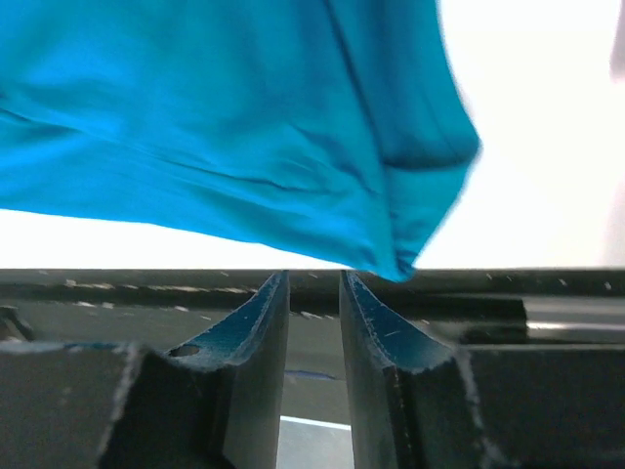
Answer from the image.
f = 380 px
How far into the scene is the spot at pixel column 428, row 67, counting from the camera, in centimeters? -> 15.2 cm
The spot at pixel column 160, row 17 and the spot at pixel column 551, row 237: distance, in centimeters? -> 21.2 cm
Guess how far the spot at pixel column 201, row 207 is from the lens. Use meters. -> 0.230 m
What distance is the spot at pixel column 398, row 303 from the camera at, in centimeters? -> 24.1 cm
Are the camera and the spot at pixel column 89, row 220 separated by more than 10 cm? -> yes
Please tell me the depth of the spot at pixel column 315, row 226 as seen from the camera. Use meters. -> 0.214 m
